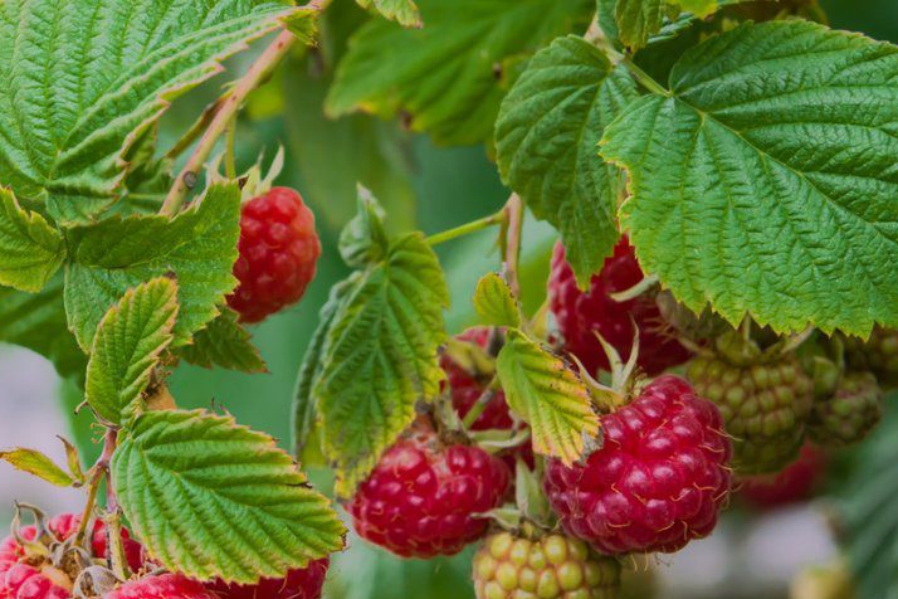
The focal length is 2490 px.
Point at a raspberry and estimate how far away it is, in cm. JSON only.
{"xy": [648, 475], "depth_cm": 26.4}
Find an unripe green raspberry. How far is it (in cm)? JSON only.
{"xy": [542, 588], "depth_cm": 27.5}
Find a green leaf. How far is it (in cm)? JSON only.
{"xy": [566, 147], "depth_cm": 27.1}
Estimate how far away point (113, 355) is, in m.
0.249
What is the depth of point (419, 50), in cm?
30.9
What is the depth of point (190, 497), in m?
0.248
